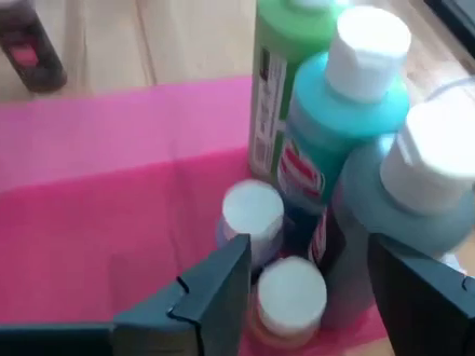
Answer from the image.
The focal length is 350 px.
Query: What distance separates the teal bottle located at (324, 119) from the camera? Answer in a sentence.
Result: From the viewpoint of this photo, the teal bottle located at (324, 119) is 13.8 cm away.
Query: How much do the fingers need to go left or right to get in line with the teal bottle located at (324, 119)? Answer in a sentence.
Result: The lateral move that lines the hand up with the teal bottle located at (324, 119) is 0.5 cm right.
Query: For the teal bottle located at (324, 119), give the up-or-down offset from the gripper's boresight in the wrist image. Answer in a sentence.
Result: For the arm to point straight at the teal bottle located at (324, 119), its up/down shift in the gripper's own frame is 3.4 cm up.
